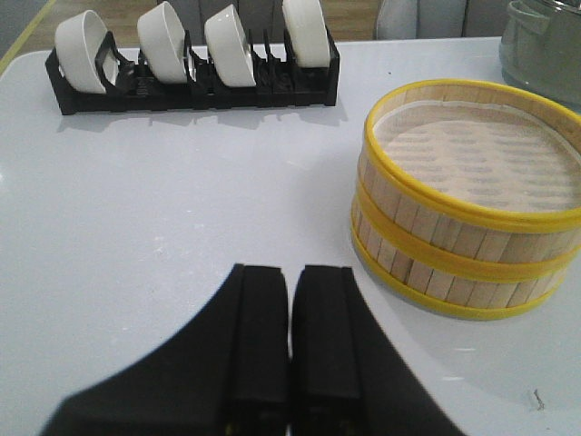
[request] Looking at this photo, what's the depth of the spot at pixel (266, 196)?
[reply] 533mm.
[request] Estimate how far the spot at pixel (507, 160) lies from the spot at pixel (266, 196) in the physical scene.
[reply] 261mm.
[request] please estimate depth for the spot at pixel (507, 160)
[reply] 432mm.
